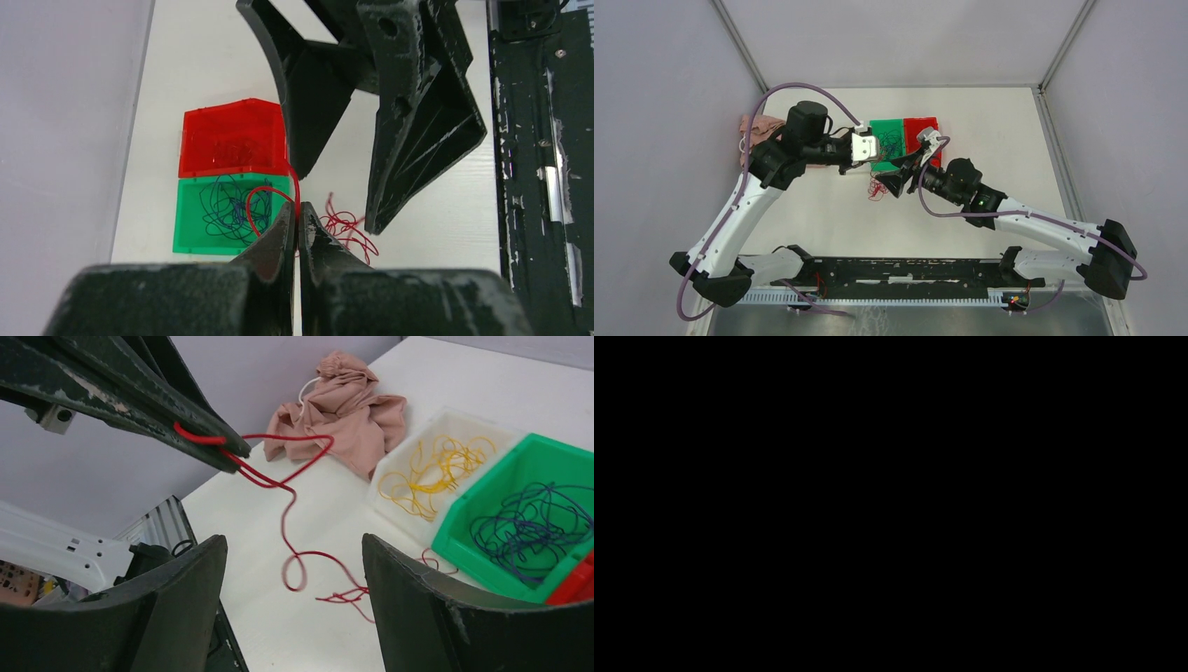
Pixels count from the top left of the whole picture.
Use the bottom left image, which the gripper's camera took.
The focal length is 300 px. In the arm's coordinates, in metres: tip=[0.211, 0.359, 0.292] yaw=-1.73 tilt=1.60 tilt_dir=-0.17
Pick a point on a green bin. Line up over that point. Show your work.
Green bin: pixel (475, 503)
Going straight down, the gripper lands at: (384, 669)
Offset right in the image ≈ 0.147 m
Offset up in the image ≈ 0.151 m
Image right, in the arm's axes = (cos(yaw), sin(yaw)) = (cos(-1.73), sin(-1.73)) = (-0.159, -0.987)
Image up, in the arm's axes = (-sin(yaw), cos(yaw)) = (0.987, -0.159)
Move = offset right · image right + offset up · image up = 0.147 · (-0.159, -0.987) + 0.151 · (0.987, -0.159) = (0.126, -0.169) m
Goal = tip + move = (0.211, 0.359) + (0.126, -0.169) = (0.337, 0.190) m
Distance to move = √(0.126² + (-0.169)²) = 0.211 m
Already lined up (within 0.02 m)? 0.211 ≥ 0.02, so no
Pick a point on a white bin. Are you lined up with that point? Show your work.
White bin: pixel (483, 425)
Going straight down, the gripper lands at: (384, 669)
Offset right in the image ≈ 0.196 m
Offset up in the image ≈ 0.259 m
Image right, in the arm's axes = (cos(yaw), sin(yaw)) = (cos(-1.73), sin(-1.73)) = (-0.159, -0.987)
Image up, in the arm's axes = (-sin(yaw), cos(yaw)) = (0.987, -0.159)
Move = offset right · image right + offset up · image up = 0.196 · (-0.159, -0.987) + 0.259 · (0.987, -0.159) = (0.224, -0.235) m
Goal = tip + move = (0.211, 0.359) + (0.224, -0.235) = (0.435, 0.124) m
Distance to move = √(0.224² + (-0.235)²) = 0.325 m
Lined up (within 0.02 m)? 0.325 ≥ 0.02, so no
